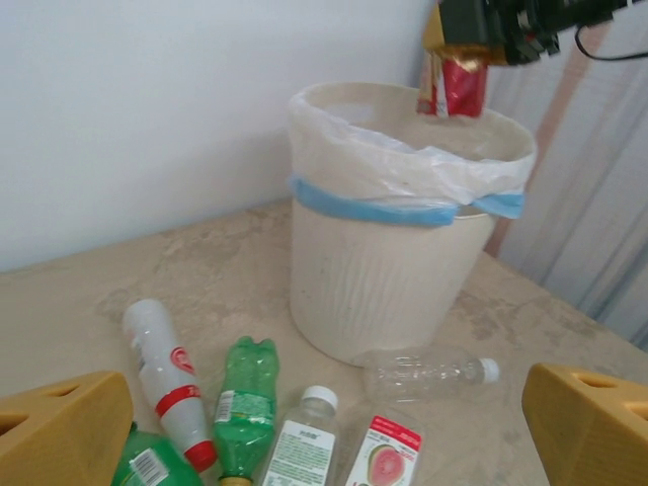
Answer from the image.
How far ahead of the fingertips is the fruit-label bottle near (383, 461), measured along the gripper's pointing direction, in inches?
Roughly 6.8 in ahead of the tips.
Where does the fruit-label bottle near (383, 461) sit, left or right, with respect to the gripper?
From what I can see, right.
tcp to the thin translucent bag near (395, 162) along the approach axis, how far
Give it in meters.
0.245 m.
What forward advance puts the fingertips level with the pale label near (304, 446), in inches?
Estimated 7.2 in.
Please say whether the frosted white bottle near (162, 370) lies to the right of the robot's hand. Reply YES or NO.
NO
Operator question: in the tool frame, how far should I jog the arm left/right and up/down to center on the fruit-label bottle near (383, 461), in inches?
The sideways and vertical offset from the gripper's axis to the fruit-label bottle near (383, 461) is 2.3 in to the right and 10.9 in down.
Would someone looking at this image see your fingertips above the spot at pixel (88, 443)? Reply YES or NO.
YES.
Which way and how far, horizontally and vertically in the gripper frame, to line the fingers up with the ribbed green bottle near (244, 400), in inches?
The in-plane displacement from the gripper axis to the ribbed green bottle near (244, 400) amounts to 3.0 in to the left and 9.5 in down.
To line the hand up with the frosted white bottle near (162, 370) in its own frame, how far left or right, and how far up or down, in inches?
It's 6.7 in to the left and 9.2 in down in the gripper's frame.
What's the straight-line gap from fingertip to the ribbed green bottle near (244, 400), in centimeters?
Roughly 33.1 cm.
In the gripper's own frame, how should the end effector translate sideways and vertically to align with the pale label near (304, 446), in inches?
Aligning the claw with the pale label near (304, 446) in the gripper's frame takes 0.7 in to the left and 10.7 in down.
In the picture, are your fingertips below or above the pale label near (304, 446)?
The fingertips appear above the pale label near (304, 446) in the picture.
